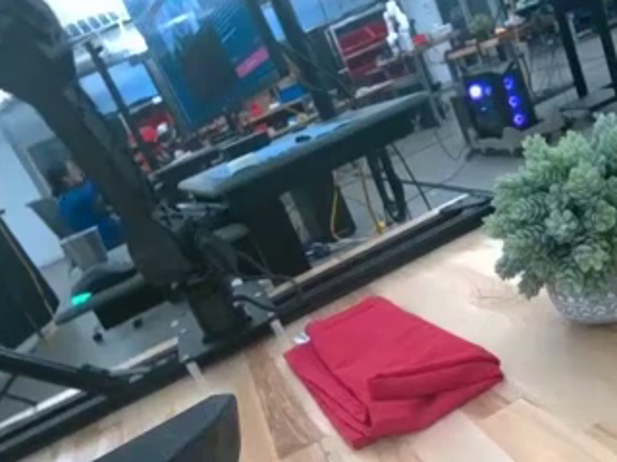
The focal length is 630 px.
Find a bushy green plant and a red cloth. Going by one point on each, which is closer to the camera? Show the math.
Bushy green plant: at (589, 220), depth ~ 40.1 cm
Red cloth: at (421, 364), depth ~ 50.5 cm
Depths: 40.1 < 50.5
Answer: bushy green plant
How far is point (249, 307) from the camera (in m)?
0.787
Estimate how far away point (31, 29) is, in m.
0.553
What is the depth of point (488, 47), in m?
3.997
